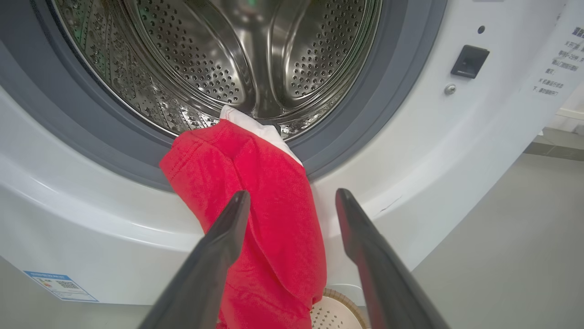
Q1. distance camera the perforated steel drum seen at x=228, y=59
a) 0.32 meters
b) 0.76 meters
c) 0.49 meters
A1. c) 0.49 meters

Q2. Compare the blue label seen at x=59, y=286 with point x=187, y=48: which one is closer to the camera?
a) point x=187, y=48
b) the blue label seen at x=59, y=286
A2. b) the blue label seen at x=59, y=286

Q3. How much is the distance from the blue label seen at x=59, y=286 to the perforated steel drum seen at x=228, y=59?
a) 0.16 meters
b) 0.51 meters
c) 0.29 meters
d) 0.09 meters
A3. b) 0.51 meters

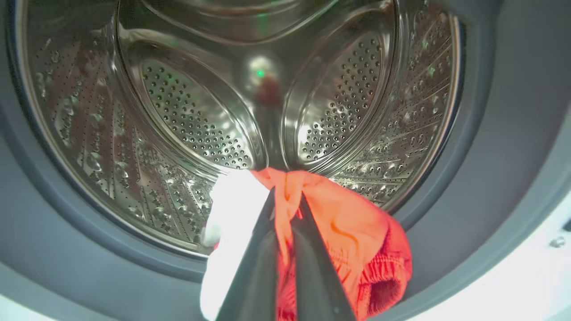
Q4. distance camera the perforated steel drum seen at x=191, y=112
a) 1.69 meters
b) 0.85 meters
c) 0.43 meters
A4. c) 0.43 meters

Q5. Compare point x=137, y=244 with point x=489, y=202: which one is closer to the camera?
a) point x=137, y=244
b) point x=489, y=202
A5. b) point x=489, y=202

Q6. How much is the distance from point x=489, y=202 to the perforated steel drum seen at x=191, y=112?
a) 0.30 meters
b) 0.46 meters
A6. b) 0.46 meters

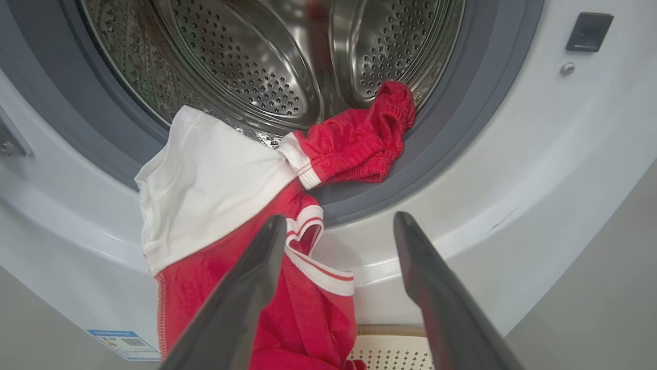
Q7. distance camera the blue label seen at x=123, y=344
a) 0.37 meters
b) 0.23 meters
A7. a) 0.37 meters

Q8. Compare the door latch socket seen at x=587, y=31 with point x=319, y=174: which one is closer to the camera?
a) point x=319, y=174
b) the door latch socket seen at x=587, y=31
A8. b) the door latch socket seen at x=587, y=31

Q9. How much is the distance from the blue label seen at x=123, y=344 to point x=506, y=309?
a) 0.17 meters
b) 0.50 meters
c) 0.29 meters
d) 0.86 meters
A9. b) 0.50 meters

